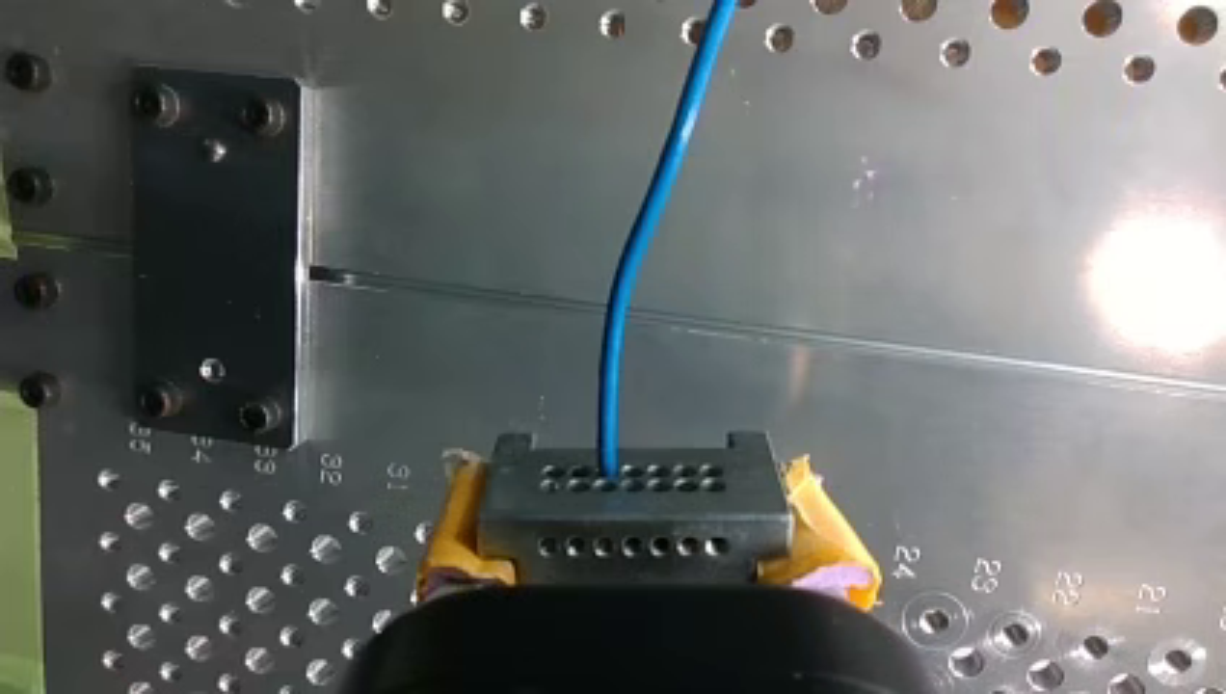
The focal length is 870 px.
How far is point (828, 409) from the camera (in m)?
0.223
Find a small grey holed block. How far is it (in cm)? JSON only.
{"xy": [637, 507], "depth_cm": 12.0}
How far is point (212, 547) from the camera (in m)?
0.261
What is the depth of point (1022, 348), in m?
0.212
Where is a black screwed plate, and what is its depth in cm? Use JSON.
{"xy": [218, 244], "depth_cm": 23.6}
